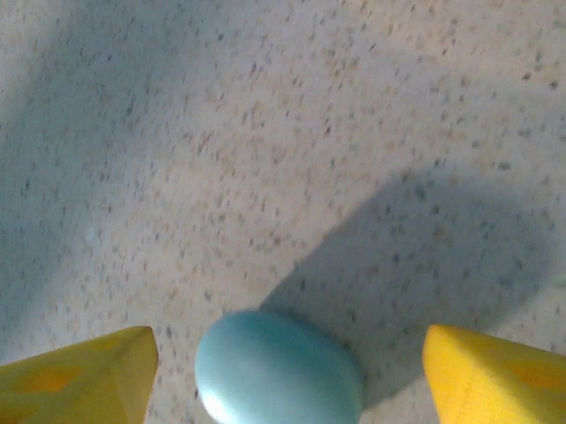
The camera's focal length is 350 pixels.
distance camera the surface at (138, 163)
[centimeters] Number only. 17.8
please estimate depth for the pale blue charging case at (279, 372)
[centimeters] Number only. 11.1
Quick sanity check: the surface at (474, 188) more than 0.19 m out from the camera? no
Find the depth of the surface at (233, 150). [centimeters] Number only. 15.8
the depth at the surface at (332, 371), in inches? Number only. 4.5
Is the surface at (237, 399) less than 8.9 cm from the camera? no
